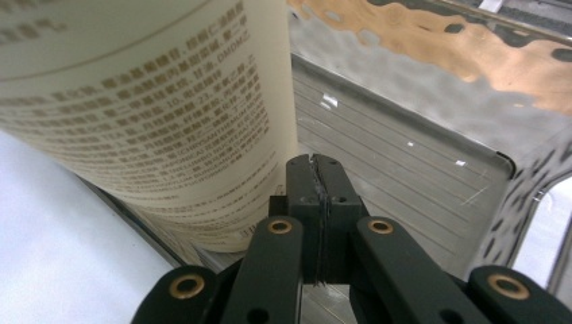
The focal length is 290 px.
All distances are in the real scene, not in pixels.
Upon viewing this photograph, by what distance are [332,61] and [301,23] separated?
0.108ft

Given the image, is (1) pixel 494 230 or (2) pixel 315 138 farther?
(2) pixel 315 138

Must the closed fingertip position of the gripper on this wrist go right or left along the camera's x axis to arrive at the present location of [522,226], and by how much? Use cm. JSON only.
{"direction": "right", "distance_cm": 9.5}

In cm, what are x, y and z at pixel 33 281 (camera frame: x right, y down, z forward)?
(-14.3, 6.8, 16.5)

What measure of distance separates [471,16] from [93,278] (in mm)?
231

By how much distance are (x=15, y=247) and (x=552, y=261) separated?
11.71 inches

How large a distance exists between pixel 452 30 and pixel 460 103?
0.150 ft

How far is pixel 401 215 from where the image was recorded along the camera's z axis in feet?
0.535

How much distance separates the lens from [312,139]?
19.0 cm

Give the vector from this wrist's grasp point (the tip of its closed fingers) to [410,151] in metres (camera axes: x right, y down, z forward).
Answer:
(0.068, -0.013, 0.068)

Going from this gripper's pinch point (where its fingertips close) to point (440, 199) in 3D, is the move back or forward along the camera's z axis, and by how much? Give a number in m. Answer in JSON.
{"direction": "forward", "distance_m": 0.053}

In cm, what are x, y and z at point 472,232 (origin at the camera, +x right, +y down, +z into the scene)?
(10.0, 3.8, 15.5)

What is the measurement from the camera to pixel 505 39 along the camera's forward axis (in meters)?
0.127

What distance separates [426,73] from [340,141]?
0.062 metres

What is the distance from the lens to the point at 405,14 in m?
0.144

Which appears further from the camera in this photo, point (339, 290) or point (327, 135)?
point (327, 135)

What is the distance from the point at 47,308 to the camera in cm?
15.7

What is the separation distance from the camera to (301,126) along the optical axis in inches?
7.69

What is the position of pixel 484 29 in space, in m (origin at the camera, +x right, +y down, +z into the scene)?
(0.087, -0.058, 0.128)

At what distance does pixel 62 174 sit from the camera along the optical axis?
0.195 meters

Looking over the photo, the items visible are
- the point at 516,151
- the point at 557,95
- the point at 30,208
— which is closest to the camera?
the point at 557,95

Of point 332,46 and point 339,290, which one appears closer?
point 339,290

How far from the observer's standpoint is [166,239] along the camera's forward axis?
0.169m

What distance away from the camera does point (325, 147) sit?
187 millimetres

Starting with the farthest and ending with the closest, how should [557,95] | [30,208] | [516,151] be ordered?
[30,208], [516,151], [557,95]

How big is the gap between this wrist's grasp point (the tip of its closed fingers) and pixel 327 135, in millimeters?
84

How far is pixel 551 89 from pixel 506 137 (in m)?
0.037
